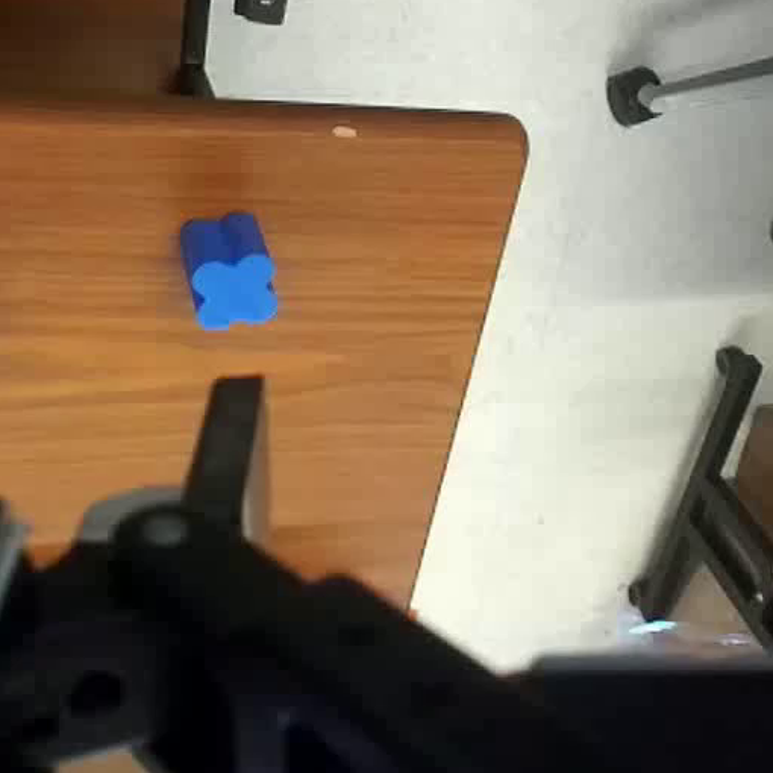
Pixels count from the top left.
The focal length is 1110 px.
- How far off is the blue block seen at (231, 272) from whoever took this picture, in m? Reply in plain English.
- From where the picture was taken, the blue block seen at (231, 272) is about 0.468 m away.
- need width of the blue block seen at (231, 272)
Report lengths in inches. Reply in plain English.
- The blue block seen at (231, 272) measures 1.5 in across.
